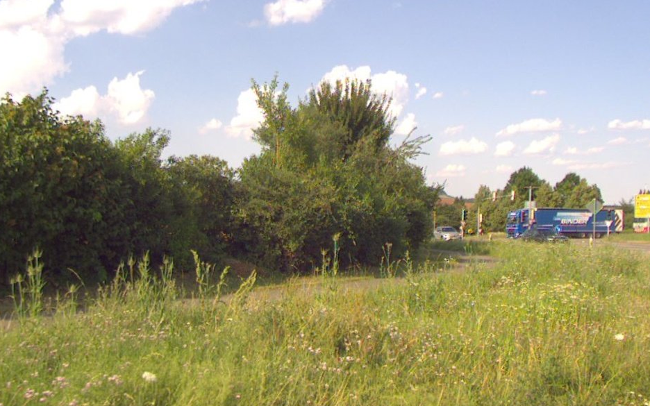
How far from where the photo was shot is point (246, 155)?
20778 millimetres

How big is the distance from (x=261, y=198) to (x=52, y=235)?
6.08m

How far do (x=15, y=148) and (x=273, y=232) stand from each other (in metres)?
7.63

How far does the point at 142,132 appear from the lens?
1506cm

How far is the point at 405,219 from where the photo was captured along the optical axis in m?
22.7

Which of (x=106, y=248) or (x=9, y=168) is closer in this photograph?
(x=9, y=168)

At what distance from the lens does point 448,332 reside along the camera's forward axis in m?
7.21

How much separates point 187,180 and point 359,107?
2303cm

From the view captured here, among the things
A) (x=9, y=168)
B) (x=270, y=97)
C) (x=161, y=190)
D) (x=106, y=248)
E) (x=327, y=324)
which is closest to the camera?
(x=327, y=324)

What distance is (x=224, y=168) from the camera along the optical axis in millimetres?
16815

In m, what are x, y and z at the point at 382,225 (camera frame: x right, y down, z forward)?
(1.65, 0.63, 20.58)

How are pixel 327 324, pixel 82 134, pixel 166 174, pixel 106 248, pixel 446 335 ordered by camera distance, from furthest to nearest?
pixel 166 174, pixel 106 248, pixel 82 134, pixel 446 335, pixel 327 324

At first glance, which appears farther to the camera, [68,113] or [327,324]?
[68,113]

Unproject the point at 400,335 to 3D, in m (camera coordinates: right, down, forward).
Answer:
(0.73, 1.26, 6.89)

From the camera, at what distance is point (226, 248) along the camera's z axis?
17.4 meters

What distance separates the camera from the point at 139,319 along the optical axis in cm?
622

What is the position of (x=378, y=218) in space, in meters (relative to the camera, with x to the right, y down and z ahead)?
(1.52, 0.46, 20.71)

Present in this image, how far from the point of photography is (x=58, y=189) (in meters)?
11.1

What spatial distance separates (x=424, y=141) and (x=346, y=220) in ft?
32.0

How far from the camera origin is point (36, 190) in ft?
36.2

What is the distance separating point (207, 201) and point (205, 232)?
0.80 meters

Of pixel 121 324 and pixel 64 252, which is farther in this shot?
pixel 64 252

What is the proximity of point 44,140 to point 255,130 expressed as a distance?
12951mm
